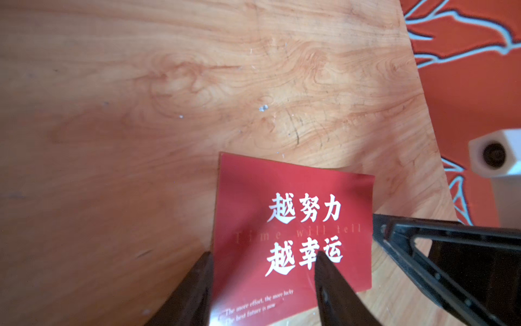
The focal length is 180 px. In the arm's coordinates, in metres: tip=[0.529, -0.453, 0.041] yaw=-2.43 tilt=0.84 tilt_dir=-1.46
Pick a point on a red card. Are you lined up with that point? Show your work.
Red card: at (290, 211)
Spot straight below the gripper: (250, 256)
Gap right in the picture ~ 0.030 m
Gap up in the picture ~ 0.023 m
Picture right, in the arm's axes = (cos(yaw), sin(yaw)) = (cos(-2.43), sin(-2.43)) = (-0.757, -0.653)
Picture up, in the arm's axes = (-sin(yaw), cos(yaw)) = (0.653, -0.757)
Move = gap right * picture right + gap up * picture up = 0.030 * (-0.757, -0.653) + 0.023 * (0.653, -0.757) = (-0.008, -0.037) m
New position = tip + move = (0.529, -0.453) + (-0.008, -0.037) = (0.521, -0.490) m
Length of the move = sqrt((-0.008)**2 + (-0.037)**2) = 0.038 m
Lined up (within 0.02 m)? 0.038 >= 0.02, so no
